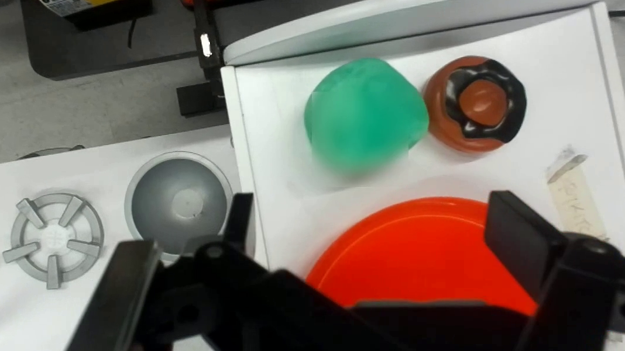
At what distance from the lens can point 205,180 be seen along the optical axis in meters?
0.66

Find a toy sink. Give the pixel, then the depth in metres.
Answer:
(181, 203), 0.678 metres

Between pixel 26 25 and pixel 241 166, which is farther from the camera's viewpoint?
pixel 26 25

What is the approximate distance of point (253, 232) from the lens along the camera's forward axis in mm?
145

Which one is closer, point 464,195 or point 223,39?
point 464,195

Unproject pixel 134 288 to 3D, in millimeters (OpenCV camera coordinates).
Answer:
(-40, 26, 97)

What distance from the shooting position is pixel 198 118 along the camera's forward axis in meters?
1.10

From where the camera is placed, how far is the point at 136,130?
3.564 ft

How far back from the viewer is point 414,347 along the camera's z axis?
3.34 inches

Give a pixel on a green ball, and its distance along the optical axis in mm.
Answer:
[363, 112], 220 mm

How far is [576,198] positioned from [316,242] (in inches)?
6.76

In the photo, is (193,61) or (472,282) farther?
(193,61)

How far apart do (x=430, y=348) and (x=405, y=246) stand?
19.0cm

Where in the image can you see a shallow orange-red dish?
(418,249)

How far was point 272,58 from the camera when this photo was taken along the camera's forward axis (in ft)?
0.90

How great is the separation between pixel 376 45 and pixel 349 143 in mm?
92

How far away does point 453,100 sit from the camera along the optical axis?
0.843 feet

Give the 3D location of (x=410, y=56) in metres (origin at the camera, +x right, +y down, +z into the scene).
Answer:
(0.064, -0.079, 0.283)

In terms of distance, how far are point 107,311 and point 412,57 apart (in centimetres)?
24.6

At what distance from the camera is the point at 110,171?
25.24 inches
